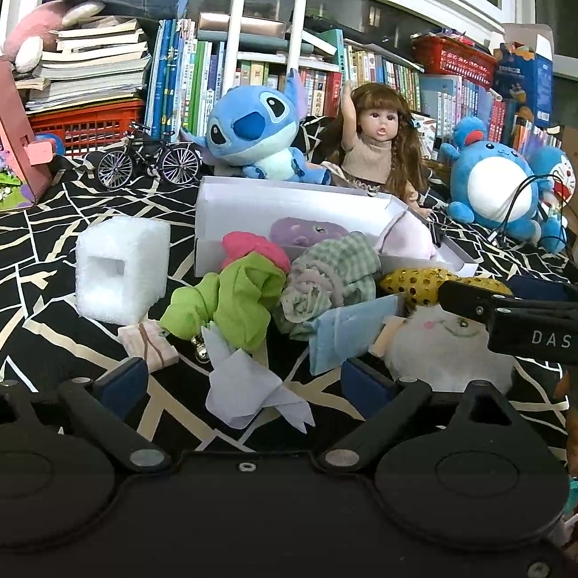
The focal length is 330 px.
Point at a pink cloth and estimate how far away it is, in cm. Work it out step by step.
Pixel: (253, 249)
Edges: (224, 249), (286, 254)
Size in the image = √((286 − 224)² + (254 − 249)²) = 62 px
Real size ≈ 3.9 cm
Depth = focal length × real size / size in the image = 330 × 3.9 / 62 = 20.8 cm
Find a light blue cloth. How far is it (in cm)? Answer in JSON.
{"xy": [351, 329], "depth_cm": 20.1}
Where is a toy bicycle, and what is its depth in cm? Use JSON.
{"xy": [149, 158], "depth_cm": 51.7}
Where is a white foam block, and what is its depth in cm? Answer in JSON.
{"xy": [122, 272], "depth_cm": 20.0}
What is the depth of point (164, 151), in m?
0.51
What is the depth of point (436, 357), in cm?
17.8
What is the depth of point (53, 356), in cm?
18.6
